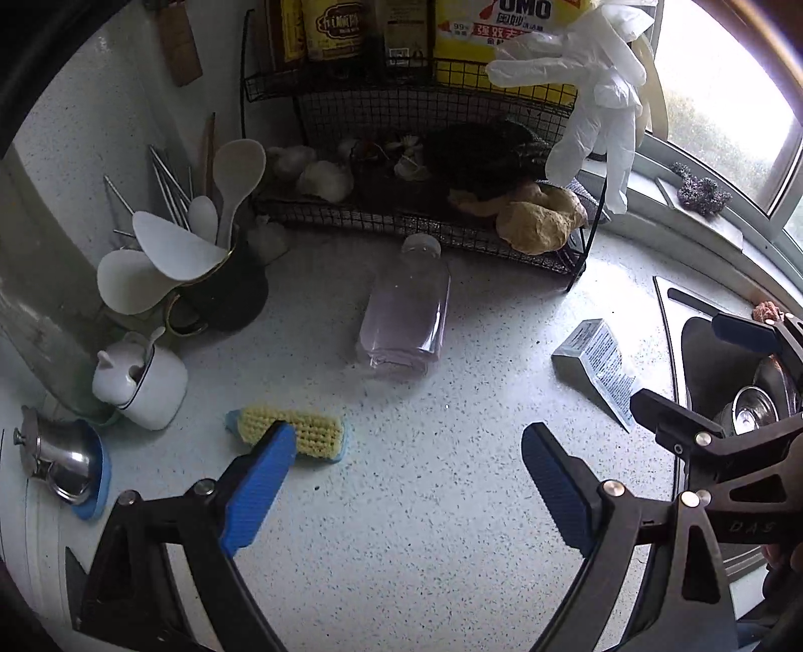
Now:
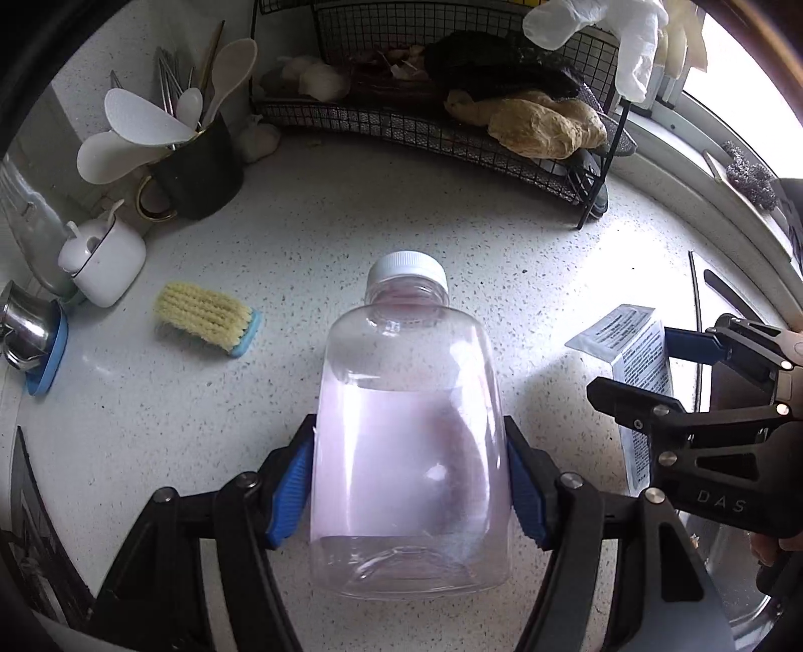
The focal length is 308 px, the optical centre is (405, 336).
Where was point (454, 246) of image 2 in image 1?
[483, 334]
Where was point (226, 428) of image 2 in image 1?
[346, 519]
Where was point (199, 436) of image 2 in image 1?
[321, 531]
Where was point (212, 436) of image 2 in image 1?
[334, 528]
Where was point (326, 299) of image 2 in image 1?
[400, 399]
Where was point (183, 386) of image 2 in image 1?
[288, 495]
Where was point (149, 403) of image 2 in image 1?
hidden
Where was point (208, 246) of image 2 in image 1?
[259, 360]
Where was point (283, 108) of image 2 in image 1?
[292, 209]
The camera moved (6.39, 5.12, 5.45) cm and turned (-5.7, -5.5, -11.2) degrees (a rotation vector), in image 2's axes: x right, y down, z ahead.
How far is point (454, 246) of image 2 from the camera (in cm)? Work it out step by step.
Same point in image 1: (483, 334)
Lens distortion: small
Without the rotation = (483, 334) rotated by (5.7, 5.5, 11.2) degrees = (517, 322)
Shift in y = 322 − 246 = 76 px
Pixels from centre = 322 − 336 = -14 px
Depth = (focal length × move down − pixels from centre × move ahead) / shift = (308 × 5.12 − (-14) × 5.45) / 76 = (1576.96 − (-76.3)) / 76 = 1653.26 / 76 = 21.8 cm
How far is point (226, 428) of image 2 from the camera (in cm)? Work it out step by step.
Same point in image 1: (346, 519)
Lens distortion: too large to triangulate
Estimated depth ≈ 16.3 cm
